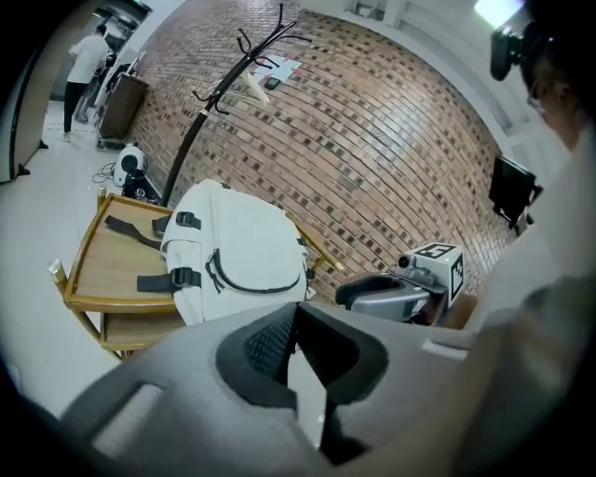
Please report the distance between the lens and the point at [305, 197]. 82.4 cm
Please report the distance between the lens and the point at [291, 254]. 40.5 cm
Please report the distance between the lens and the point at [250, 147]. 80.5 cm
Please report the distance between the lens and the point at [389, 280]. 17.2 cm
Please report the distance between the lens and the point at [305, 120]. 71.2 cm
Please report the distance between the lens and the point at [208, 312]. 19.6 cm
